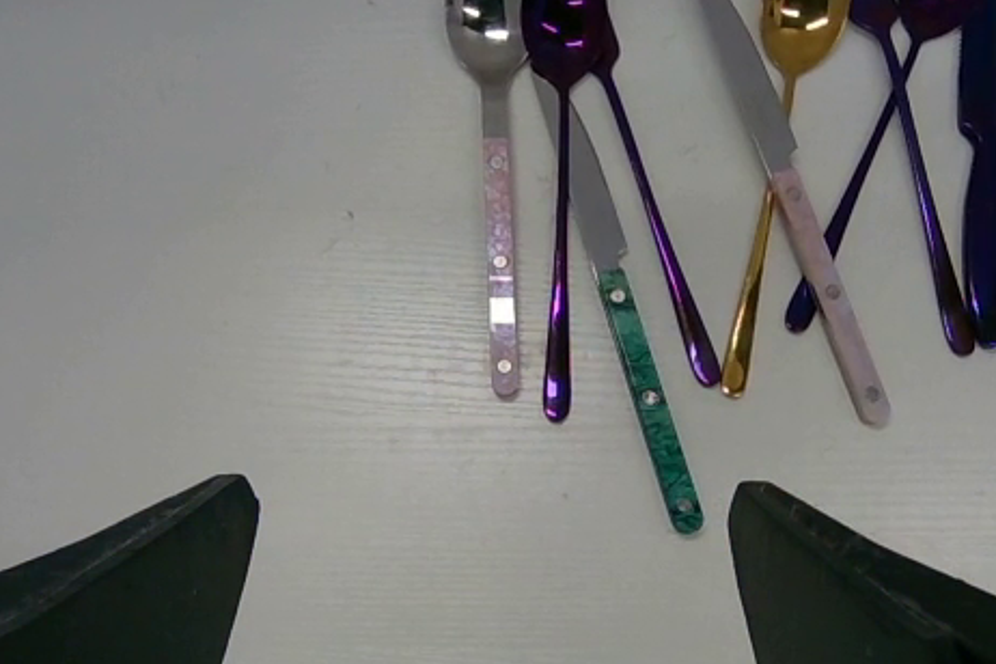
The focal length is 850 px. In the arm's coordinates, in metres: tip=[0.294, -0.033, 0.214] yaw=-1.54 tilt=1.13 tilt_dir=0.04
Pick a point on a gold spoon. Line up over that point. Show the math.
Gold spoon: pixel (803, 1)
Going straight down, the gripper lands at: (518, 564)
Offset right in the image ≈ 0.124 m
Offset up in the image ≈ 0.238 m
Image right, in the arm's axes = (cos(yaw), sin(yaw)) = (cos(-1.54), sin(-1.54)) = (0.031, -1.000)
Image up, in the arm's axes = (-sin(yaw), cos(yaw)) = (1.000, 0.031)
Move = offset right × image right + offset up × image up = 0.124 × (0.031, -1.000) + 0.238 × (1.000, 0.031) = (0.242, -0.117) m
Goal = tip + move = (0.294, -0.033) + (0.242, -0.117) = (0.536, -0.150) m
Length of the move = √(0.242² + (-0.117)²) = 0.269 m
Already lined up (within 0.02 m)? 0.269 ≥ 0.02, so no
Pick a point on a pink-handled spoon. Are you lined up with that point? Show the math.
Pink-handled spoon: pixel (488, 1)
Going straight down, the gripper lands at: (518, 564)
Offset right in the image ≈ -0.014 m
Offset up in the image ≈ 0.243 m
Image right, in the arm's axes = (cos(yaw), sin(yaw)) = (cos(-1.54), sin(-1.54)) = (0.031, -1.000)
Image up, in the arm's axes = (-sin(yaw), cos(yaw)) = (1.000, 0.031)
Move = offset right × image right + offset up × image up = -0.014 × (0.031, -1.000) + 0.243 × (1.000, 0.031) = (0.243, 0.022) m
Goal = tip + move = (0.294, -0.033) + (0.243, 0.022) = (0.537, -0.011) m
Length of the move = √(0.243² + 0.022²) = 0.244 m
Lined up (within 0.02 m)? 0.244 ≥ 0.02, so no
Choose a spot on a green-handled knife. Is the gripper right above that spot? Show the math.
Green-handled knife: pixel (628, 369)
Going straight down, the gripper lands at: (518, 564)
Offset right in the image ≈ 0.046 m
Offset up in the image ≈ 0.080 m
Image right, in the arm's axes = (cos(yaw), sin(yaw)) = (cos(-1.54), sin(-1.54)) = (0.031, -1.000)
Image up, in the arm's axes = (-sin(yaw), cos(yaw)) = (1.000, 0.031)
Move = offset right × image right + offset up × image up = 0.046 × (0.031, -1.000) + 0.080 × (1.000, 0.031) = (0.081, -0.044) m
Goal = tip + move = (0.294, -0.033) + (0.081, -0.044) = (0.375, -0.077) m
Length of the move = √(0.081² + (-0.044)²) = 0.092 m
Lined up (within 0.02 m)? 0.092 ≥ 0.02, so no
